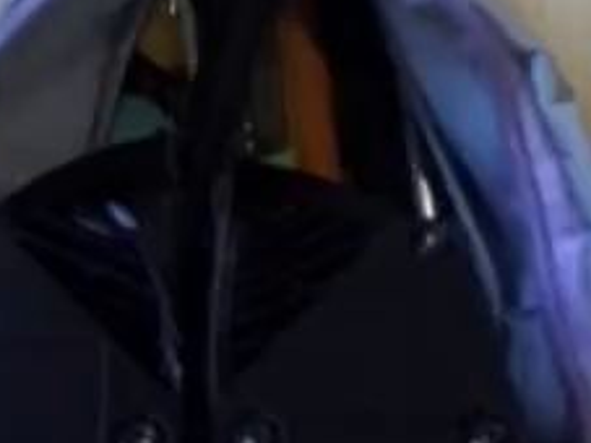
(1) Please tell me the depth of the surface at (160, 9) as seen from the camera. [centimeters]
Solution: I'd say 19.0 cm.
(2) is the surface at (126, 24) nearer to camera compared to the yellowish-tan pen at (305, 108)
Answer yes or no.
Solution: yes
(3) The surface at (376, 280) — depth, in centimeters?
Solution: It's roughly 15.4 cm from the lens.
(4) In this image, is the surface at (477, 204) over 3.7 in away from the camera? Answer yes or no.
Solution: yes
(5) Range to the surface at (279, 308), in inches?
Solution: 5.8 in, roughly.
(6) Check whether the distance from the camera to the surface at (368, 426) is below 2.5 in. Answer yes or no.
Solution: no
